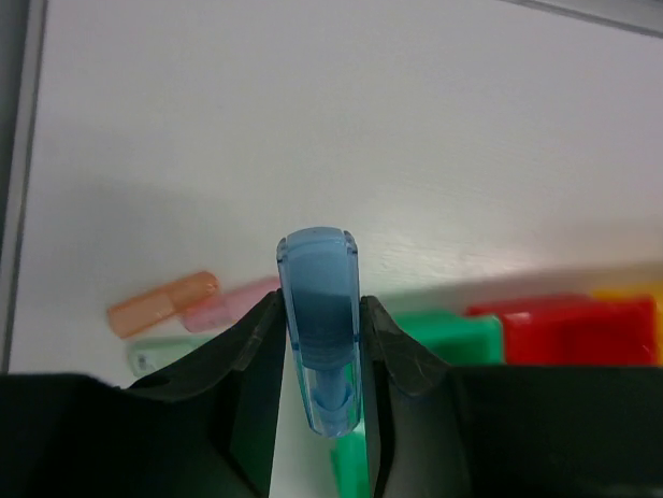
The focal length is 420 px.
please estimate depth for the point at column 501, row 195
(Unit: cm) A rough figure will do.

36 centimeters

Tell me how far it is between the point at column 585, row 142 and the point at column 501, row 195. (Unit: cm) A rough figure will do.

9 centimeters

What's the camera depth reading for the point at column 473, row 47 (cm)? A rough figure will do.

35 centimeters

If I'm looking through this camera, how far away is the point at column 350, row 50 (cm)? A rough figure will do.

34 centimeters

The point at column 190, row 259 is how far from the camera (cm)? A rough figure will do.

33 centimeters

